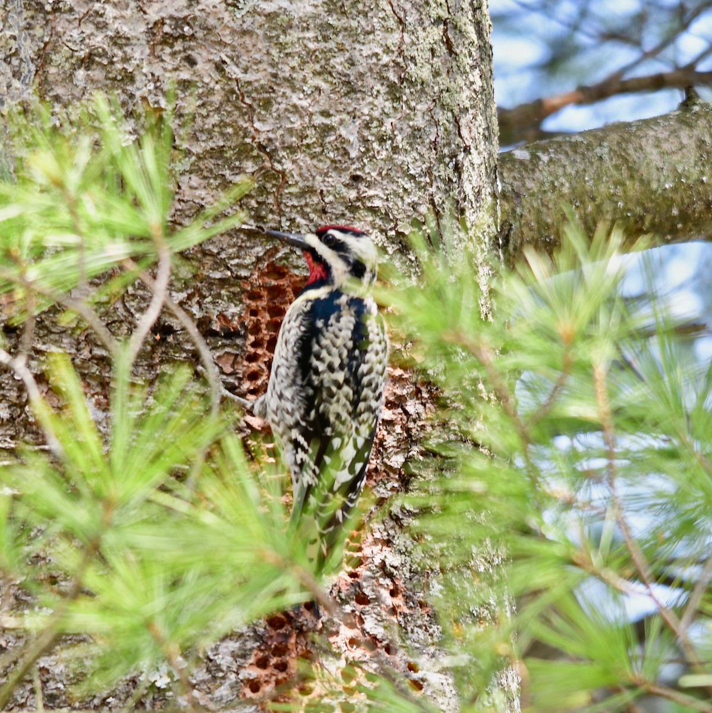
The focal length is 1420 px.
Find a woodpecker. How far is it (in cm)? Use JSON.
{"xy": [327, 379], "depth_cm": 78.9}
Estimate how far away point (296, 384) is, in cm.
77.5
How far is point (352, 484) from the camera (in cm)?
74.4
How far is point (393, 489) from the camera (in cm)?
76.6
